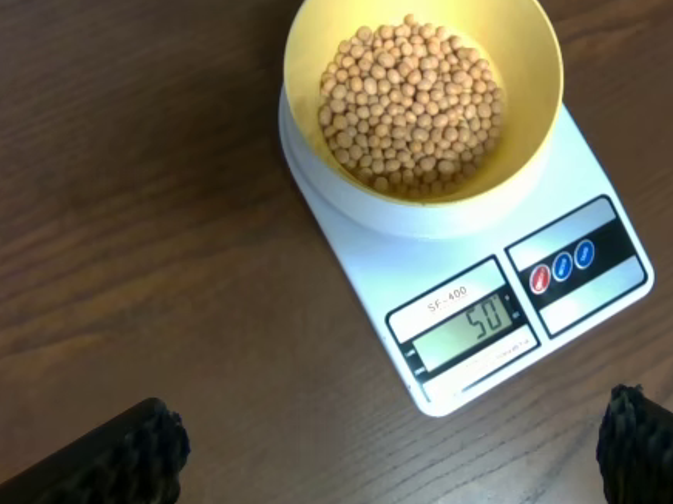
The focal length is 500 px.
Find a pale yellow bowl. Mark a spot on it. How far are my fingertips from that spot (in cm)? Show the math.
Where the fingertips would meet: pixel (388, 427), depth ≈ 9.5 cm
Pale yellow bowl: pixel (479, 2), depth ≈ 23.5 cm
Forward = object depth − fingertip depth = 23.5 − 9.5 = 14.0 cm
Right of the fingertips ≈ 4.1 cm
Down from the fingertips ≈ -15.1 cm
Total distance = √(forward² + right² + down²) = √(14.0² + 4.1² + (-15.1)²) = 21.0 cm
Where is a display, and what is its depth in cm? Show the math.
Pixel: (483, 319)
Edge pixels: (419, 355), (504, 308)
Size in pixels = √((504 − 419)² + (355 − 308)²) = 97 px
Physical size ≈ 5.1 cm
Depth = focal length × physical size / size in pixels = 500 × 5.1 / 97 = 26.3 cm
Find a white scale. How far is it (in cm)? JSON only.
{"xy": [497, 293], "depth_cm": 26.4}
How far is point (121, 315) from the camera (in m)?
0.266
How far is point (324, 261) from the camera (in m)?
0.279
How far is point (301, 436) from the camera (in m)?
0.264
